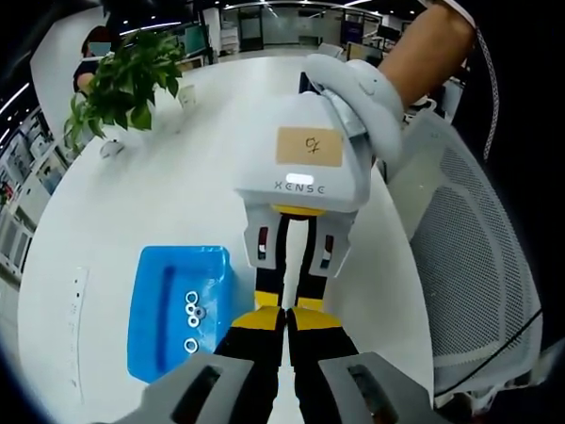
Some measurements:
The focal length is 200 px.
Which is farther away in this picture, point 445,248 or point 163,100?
Point 163,100 sits farther back.
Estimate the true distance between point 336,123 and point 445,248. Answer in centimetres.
Somewhere around 29.2 cm.
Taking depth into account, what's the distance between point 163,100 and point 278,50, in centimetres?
It comes to 520.9 cm.
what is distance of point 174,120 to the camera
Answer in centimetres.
54.0 cm from the camera.
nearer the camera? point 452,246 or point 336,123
Pretty sure it's point 336,123.
